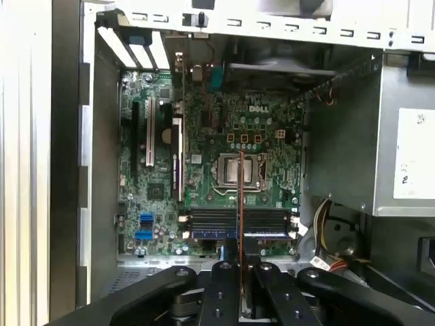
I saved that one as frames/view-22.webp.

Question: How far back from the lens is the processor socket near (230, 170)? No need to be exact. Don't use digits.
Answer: Thirty-six centimetres.

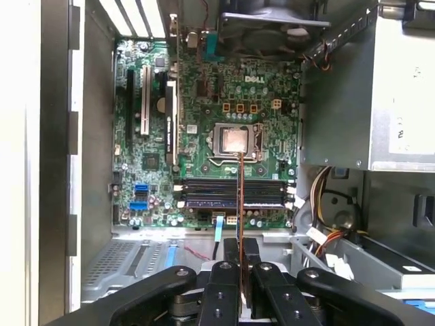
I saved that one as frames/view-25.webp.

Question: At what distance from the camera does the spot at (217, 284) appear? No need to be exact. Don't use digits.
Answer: Ten centimetres.

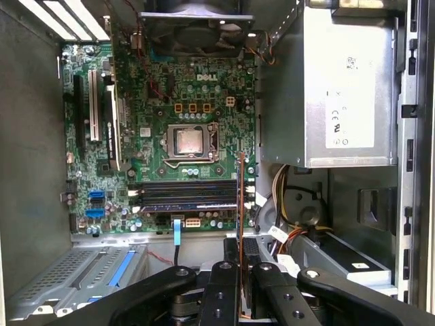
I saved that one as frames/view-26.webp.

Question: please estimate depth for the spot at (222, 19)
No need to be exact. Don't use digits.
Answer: Twenty-one centimetres.

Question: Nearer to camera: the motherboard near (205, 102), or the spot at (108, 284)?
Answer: The spot at (108, 284).

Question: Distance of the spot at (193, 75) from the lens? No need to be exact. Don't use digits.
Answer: Thirty-five centimetres.

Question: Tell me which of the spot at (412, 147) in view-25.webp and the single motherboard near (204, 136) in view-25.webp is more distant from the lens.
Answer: The single motherboard near (204, 136) in view-25.webp.

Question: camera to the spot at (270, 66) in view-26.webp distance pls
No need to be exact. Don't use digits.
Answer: Thirty-one centimetres.

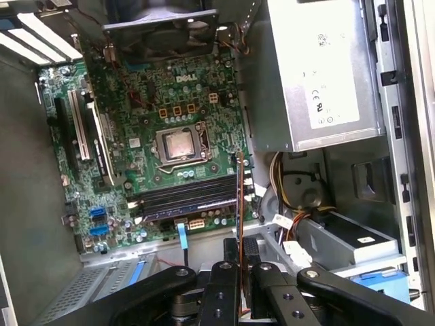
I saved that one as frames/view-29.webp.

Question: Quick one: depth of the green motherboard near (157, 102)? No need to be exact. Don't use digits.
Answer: Thirty-five centimetres.

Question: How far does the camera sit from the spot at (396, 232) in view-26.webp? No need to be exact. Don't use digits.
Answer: Twenty-three centimetres.

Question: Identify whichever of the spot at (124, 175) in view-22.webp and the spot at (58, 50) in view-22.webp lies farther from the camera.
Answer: The spot at (124, 175) in view-22.webp.

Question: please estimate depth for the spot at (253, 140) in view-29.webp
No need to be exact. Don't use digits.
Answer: Thirty-six centimetres.

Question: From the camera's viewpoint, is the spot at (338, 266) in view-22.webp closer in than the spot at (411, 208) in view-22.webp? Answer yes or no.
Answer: No.

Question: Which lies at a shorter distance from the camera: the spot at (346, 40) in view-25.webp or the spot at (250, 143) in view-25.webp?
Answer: The spot at (346, 40) in view-25.webp.

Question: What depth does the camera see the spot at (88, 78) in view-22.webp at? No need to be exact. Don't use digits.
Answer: Twenty centimetres.

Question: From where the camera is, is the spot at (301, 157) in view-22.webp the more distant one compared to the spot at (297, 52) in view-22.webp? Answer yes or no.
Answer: Yes.

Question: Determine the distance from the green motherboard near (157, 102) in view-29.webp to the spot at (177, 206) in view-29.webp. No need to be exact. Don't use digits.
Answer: Fourteen centimetres.

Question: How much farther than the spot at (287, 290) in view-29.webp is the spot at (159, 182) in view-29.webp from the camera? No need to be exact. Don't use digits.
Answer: Twenty-six centimetres.

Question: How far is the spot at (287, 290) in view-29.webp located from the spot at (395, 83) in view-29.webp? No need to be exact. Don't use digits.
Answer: Twenty centimetres.

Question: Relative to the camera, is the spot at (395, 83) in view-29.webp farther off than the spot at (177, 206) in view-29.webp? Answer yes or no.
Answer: No.

